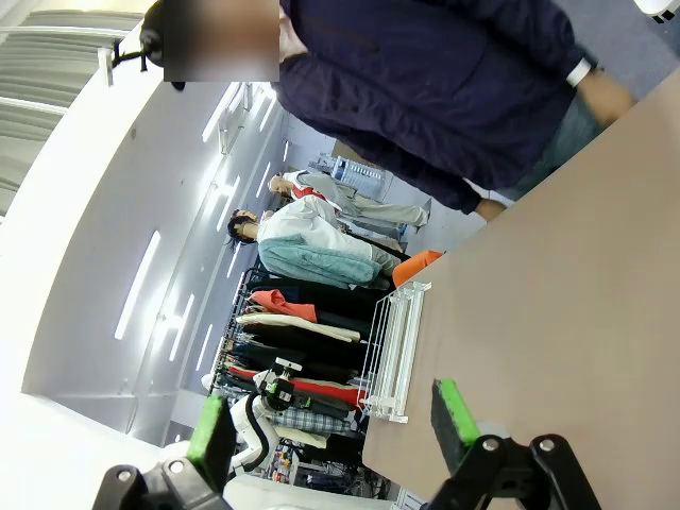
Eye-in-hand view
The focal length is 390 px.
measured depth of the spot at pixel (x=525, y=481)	86 mm
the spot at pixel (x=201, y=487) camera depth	82 mm
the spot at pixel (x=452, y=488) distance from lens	82 mm
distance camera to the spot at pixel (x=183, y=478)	83 mm
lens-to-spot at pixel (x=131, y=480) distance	79 mm
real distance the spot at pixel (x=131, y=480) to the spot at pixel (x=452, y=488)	81 mm
